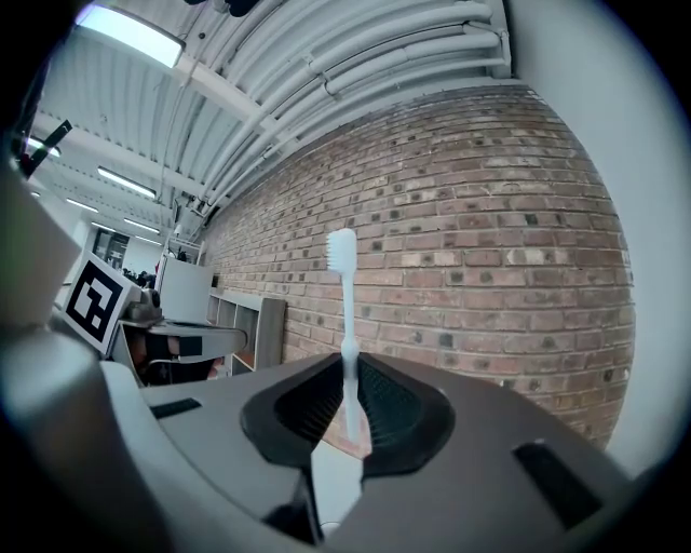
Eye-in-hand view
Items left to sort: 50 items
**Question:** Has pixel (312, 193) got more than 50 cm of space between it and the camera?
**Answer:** yep

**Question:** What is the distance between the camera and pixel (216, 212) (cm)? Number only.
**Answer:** 233.2

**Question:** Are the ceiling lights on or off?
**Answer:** Switched on

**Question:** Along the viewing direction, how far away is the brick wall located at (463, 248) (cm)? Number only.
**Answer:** 41.6

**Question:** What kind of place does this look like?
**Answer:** It looks like an indoor workspace with exposed pipes along a white ceiling.

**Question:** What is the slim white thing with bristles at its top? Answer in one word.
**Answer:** Toothbrush

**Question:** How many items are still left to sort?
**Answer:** There are 50 items left to sort.

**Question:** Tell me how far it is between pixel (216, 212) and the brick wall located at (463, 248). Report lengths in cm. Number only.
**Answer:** 348.6

